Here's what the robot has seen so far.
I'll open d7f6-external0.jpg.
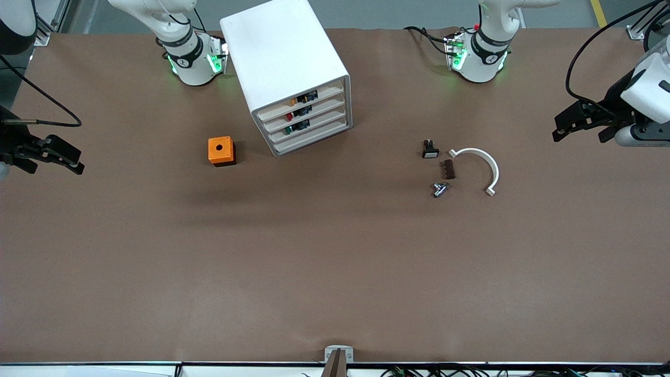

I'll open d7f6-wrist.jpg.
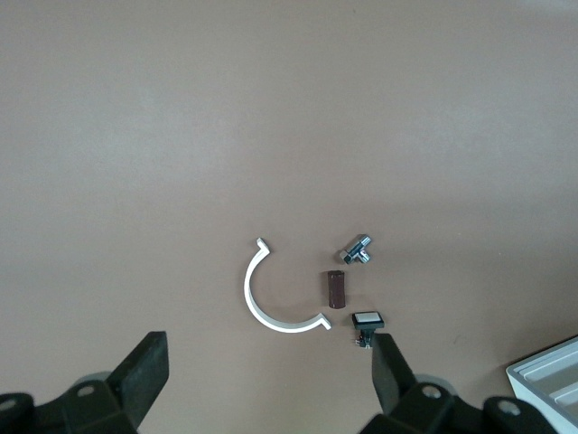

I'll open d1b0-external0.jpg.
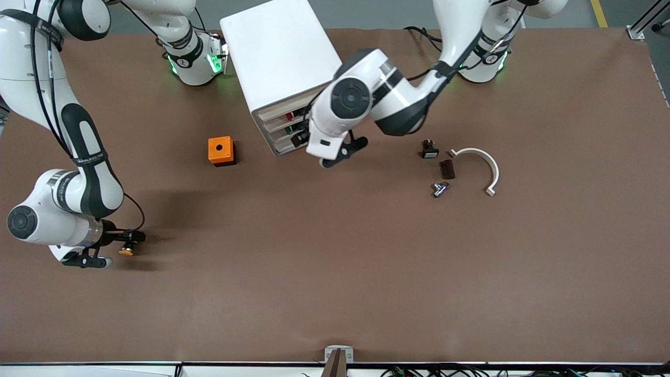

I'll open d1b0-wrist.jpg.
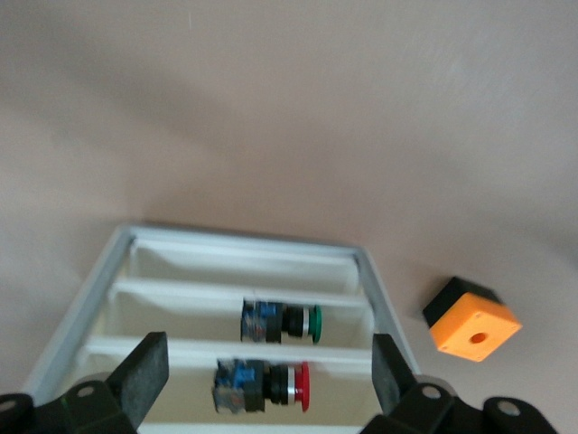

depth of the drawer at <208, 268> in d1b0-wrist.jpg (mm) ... 401
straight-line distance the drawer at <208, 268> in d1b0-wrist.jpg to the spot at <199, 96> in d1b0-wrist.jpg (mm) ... 187
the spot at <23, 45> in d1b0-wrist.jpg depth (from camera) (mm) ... 296
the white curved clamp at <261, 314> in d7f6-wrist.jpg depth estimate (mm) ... 612
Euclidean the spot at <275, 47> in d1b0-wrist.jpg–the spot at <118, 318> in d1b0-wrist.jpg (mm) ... 284
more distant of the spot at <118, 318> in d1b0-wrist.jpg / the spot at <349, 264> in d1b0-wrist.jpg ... spot at <349, 264> in d1b0-wrist.jpg
